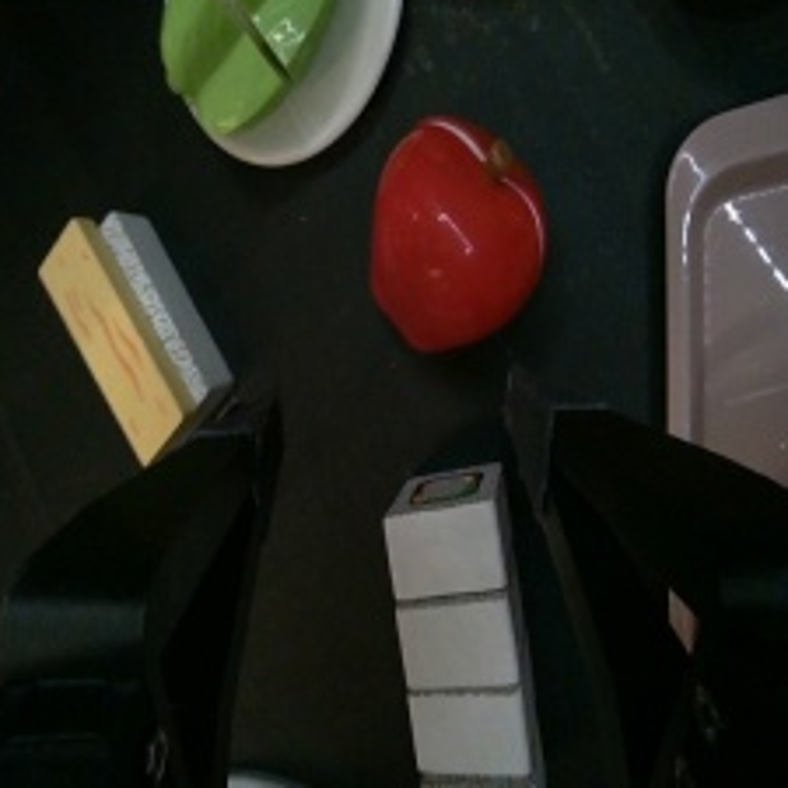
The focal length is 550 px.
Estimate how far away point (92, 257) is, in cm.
22.2
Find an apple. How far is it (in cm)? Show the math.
Position in the image: (460, 222)
Opposite edges: (372, 234), (544, 234)
Span in pixels = 544 - 372 = 172 px
Physical span ~ 5.9 cm
Distance = focal length * physical span / span in pixels = 550 * 5.9 / 172 = 18.9 cm
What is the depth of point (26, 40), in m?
0.265
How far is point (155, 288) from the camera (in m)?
0.227
